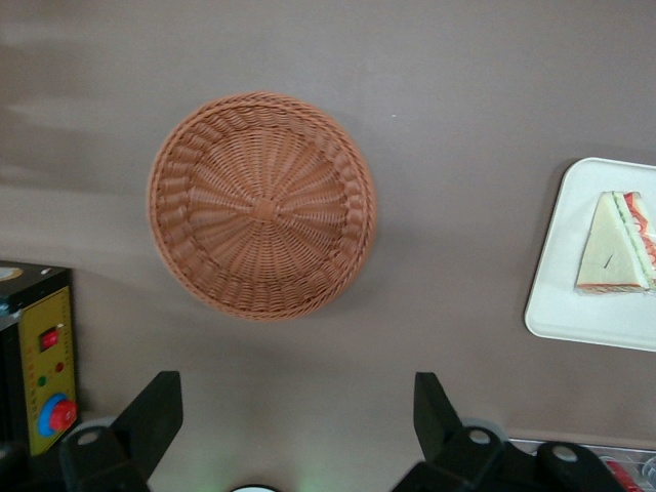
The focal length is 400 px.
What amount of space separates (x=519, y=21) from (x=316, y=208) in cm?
34.7

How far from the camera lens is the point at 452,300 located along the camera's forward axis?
1.932 feet

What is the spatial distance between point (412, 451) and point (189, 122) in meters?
0.604

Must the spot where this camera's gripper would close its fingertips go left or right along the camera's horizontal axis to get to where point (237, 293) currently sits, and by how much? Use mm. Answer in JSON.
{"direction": "left", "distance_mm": 119}

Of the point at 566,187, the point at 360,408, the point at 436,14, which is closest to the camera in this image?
the point at 436,14

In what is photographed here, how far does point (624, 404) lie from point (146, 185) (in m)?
0.802

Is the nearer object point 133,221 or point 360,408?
point 133,221

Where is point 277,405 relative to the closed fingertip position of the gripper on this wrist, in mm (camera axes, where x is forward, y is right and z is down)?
(476, -74, 196)

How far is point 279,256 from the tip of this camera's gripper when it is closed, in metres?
0.406

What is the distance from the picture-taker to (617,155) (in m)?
0.533

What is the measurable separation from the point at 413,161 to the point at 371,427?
0.427 meters

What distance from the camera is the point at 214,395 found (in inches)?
25.04

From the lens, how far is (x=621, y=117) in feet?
1.706

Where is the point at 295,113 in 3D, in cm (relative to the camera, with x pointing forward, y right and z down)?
(47.2, -4.2, -16.4)

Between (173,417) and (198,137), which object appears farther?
(198,137)

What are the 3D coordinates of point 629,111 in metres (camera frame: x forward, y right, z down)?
(0.518, 0.392, -0.184)

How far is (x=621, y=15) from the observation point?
1.609 ft

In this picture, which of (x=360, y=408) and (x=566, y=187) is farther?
(x=360, y=408)

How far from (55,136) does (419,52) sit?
498mm

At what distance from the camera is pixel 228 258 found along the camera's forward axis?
1.849 feet

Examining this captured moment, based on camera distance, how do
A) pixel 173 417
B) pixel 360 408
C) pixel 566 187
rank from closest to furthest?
1. pixel 173 417
2. pixel 566 187
3. pixel 360 408

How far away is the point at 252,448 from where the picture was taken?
0.661m

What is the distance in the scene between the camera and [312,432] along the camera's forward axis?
0.651 metres

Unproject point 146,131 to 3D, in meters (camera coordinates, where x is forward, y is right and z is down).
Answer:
(0.533, -0.249, -0.161)

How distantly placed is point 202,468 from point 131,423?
0.666 m

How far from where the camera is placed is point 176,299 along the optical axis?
594 millimetres

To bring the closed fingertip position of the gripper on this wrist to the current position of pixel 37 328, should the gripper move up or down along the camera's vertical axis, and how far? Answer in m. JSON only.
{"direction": "down", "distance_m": 0.049}
